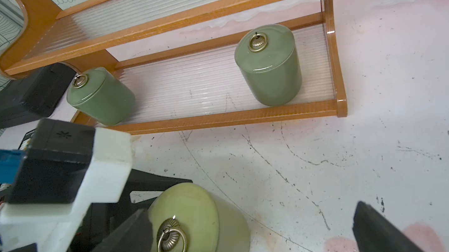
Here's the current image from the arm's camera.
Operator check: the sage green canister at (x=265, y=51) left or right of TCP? right
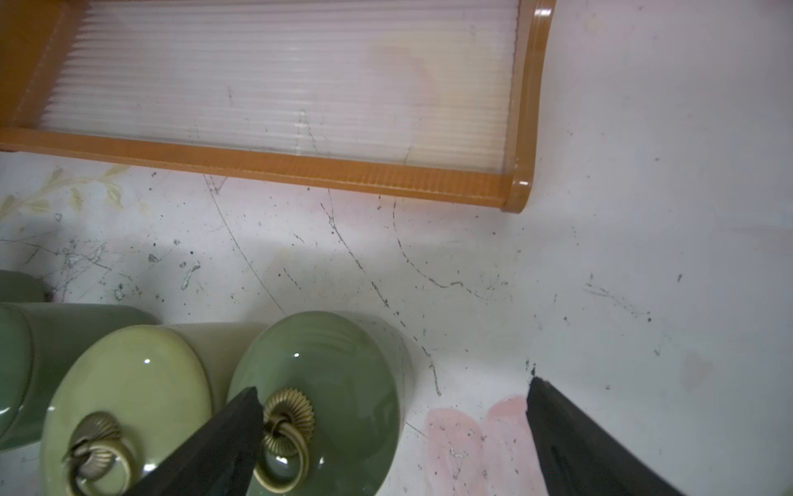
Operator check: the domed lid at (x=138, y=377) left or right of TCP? left
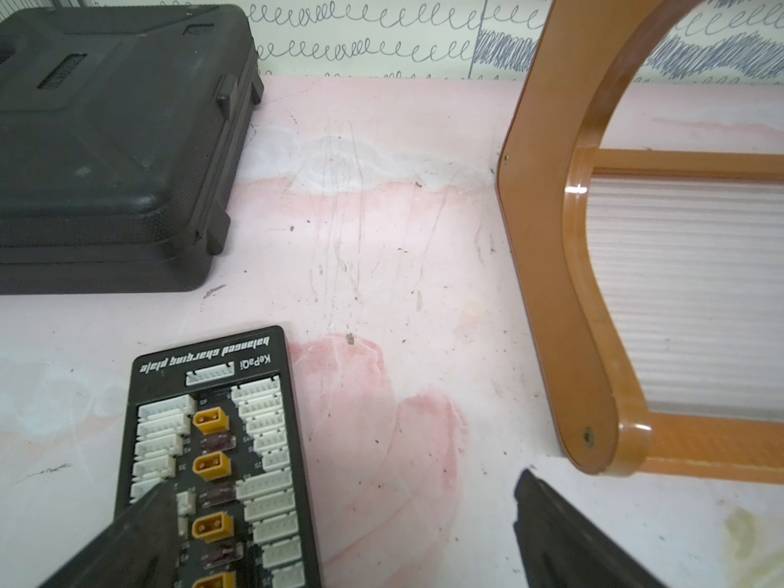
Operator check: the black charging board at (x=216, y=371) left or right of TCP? left
